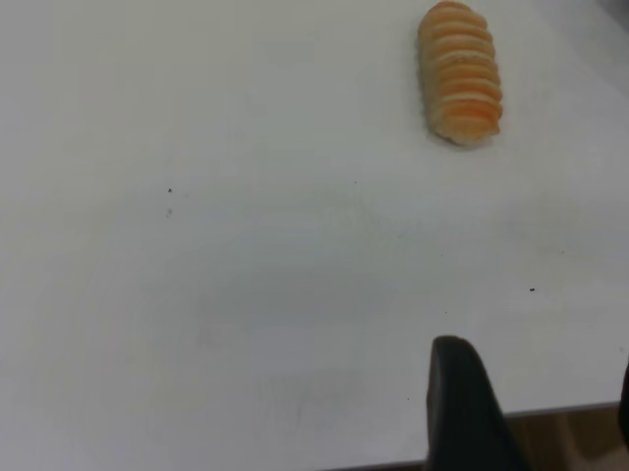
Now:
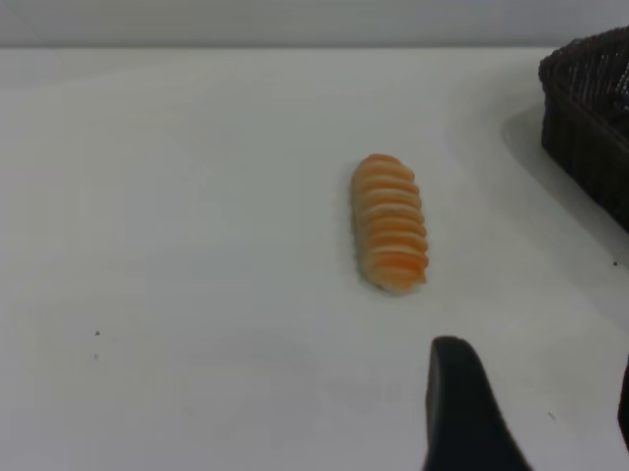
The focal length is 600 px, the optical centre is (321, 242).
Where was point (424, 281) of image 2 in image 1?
[497, 131]
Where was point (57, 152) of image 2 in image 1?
[117, 20]
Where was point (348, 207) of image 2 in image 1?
[415, 62]
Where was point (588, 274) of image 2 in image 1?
out of view
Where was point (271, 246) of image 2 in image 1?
[335, 105]
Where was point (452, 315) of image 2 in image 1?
[527, 167]
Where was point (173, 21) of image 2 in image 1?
out of view
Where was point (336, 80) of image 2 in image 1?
out of view
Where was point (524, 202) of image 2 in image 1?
[608, 49]
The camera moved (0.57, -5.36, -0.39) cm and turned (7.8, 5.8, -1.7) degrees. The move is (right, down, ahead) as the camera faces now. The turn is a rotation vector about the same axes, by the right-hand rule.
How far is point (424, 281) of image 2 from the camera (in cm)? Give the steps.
Same point in image 1: (497, 131)
Lens distortion: small
Without the rotation = (497, 131) rotated by (-7.8, -5.8, 1.7) degrees = (432, 220)
Parallax in y = 220 - 281 = -61 px
Pixels from centre = 220 - 242 = -22 px
Depth = (focal length * move down - pixels from centre * move ahead) / parallax = (600 * (-5.36) - (-22) * (-0.39)) / (-61) = (-3216 - 8.58) / (-61) = -3224.58 / (-61) = 52.9 cm
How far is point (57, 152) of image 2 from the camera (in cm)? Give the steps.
Same point in image 1: (117, 20)
Lens distortion: small
Without the rotation = (117, 20) rotated by (-7.8, -5.8, 1.7) degrees = (62, 96)
Parallax in y = 96 - 152 = -56 px
Pixels from centre = 96 - 242 = -146 px
Depth = (focal length * move down - pixels from centre * move ahead) / parallax = (600 * (-5.36) - (-146) * (-0.39)) / (-56) = (-3216 - 56.94) / (-56) = -3272.94 / (-56) = 58.4 cm
